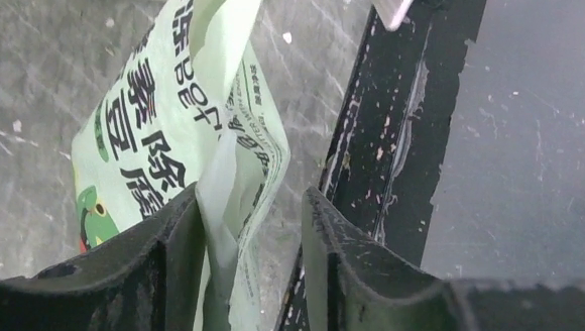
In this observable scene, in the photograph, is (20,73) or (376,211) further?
(376,211)

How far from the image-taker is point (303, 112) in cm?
41.0

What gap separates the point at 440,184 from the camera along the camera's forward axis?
0.450 metres

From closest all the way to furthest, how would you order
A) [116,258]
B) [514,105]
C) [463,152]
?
[116,258] < [463,152] < [514,105]

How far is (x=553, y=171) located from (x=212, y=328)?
1.611 feet

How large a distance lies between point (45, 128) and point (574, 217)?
551mm

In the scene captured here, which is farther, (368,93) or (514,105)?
(514,105)

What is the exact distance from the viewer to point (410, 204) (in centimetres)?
43.5

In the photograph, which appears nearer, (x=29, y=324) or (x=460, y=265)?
(x=29, y=324)

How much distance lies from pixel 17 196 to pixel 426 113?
37.8cm

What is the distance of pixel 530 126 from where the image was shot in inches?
19.58

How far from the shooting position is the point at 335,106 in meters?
0.421

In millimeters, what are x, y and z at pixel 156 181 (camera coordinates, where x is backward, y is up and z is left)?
(-175, -6, 55)

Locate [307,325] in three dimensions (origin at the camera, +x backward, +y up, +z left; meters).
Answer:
(-0.395, -0.141, -0.012)

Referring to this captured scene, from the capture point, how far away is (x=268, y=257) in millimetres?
389

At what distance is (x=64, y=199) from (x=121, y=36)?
142 millimetres

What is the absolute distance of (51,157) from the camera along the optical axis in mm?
335

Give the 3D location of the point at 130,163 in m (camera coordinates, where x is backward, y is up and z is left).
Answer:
(-0.184, 0.001, 0.070)

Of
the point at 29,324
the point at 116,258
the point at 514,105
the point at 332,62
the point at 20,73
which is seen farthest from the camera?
the point at 514,105

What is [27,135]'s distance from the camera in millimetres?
330

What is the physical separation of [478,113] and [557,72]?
0.437ft

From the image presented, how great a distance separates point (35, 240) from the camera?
1.075 feet

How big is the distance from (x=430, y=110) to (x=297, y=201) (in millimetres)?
172
